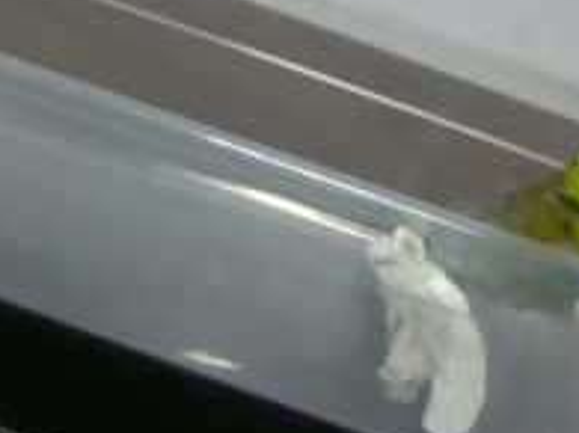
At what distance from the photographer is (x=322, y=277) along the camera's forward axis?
0.287 metres

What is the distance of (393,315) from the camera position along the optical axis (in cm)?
28.9

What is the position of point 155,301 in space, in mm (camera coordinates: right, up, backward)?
(-40, -26, -307)

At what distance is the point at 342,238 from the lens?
0.276m

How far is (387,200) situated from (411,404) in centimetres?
8.0

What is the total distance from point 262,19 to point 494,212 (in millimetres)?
122

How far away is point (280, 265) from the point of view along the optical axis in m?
0.287

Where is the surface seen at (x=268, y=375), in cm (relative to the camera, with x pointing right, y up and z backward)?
(-0.6, -5.1, -31.3)

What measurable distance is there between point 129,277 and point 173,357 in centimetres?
3.2

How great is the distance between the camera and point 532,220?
0.921ft

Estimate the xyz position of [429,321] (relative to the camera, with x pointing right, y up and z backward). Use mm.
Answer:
(43, -32, -288)

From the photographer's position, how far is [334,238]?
10.91 inches

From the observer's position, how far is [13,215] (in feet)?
0.982

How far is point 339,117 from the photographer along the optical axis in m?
0.393

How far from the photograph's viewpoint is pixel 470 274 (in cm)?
27.4
